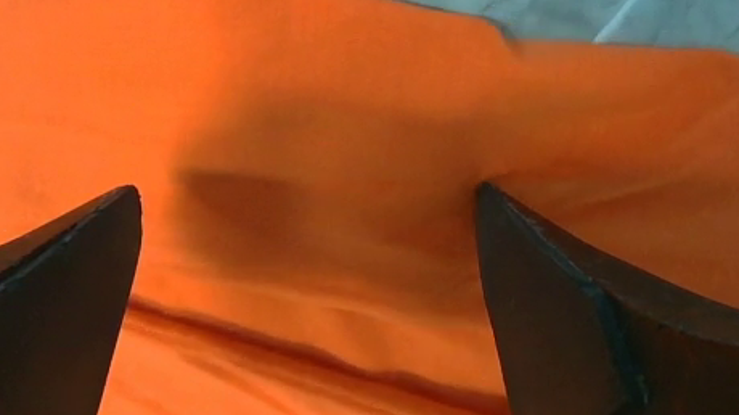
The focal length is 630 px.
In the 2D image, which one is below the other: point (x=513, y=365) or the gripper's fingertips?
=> point (x=513, y=365)
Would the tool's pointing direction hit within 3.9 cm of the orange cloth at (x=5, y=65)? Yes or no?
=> no
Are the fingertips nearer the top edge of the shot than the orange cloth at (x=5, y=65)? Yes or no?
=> no
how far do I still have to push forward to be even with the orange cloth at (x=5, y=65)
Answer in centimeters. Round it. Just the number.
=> 4
